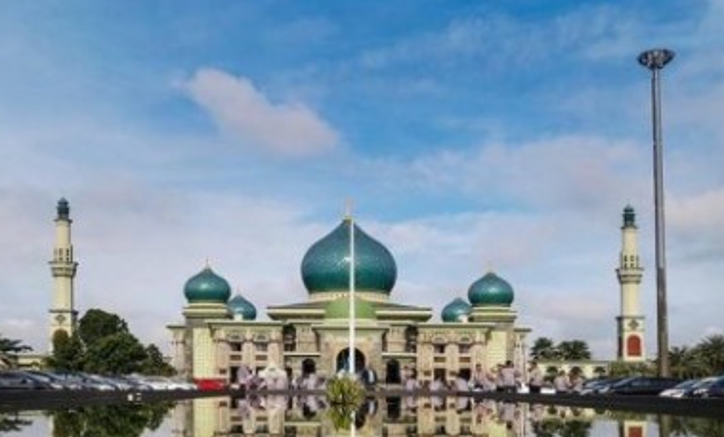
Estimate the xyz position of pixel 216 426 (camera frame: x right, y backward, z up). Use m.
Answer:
(-2.65, -19.08, -3.80)

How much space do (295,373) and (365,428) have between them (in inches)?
2118

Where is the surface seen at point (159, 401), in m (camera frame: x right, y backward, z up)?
(-6.50, -33.47, -5.88)

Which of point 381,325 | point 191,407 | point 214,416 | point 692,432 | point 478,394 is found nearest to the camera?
point 692,432

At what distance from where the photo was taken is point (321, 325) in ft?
221

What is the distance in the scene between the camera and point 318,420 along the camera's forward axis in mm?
20603

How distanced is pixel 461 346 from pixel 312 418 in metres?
53.4

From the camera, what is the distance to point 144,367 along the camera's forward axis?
7324 centimetres

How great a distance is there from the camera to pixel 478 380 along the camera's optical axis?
197 ft

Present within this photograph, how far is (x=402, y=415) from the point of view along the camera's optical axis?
79.9 feet

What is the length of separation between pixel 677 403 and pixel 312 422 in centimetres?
855

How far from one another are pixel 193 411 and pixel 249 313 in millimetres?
53561

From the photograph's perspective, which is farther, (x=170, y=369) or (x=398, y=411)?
(x=170, y=369)

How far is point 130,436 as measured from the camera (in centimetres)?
1589

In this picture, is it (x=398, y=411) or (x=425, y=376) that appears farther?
(x=425, y=376)

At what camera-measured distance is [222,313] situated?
7650 centimetres

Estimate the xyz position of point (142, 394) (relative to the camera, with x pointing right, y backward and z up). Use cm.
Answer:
(-720, -3414, -575)

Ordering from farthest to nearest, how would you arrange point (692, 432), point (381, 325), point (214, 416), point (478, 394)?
point (381, 325) > point (478, 394) > point (214, 416) > point (692, 432)

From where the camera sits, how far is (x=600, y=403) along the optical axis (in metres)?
29.1

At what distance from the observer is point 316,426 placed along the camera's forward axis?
725 inches

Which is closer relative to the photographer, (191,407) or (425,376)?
(191,407)

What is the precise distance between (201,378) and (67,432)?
183ft

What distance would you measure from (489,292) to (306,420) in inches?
2342
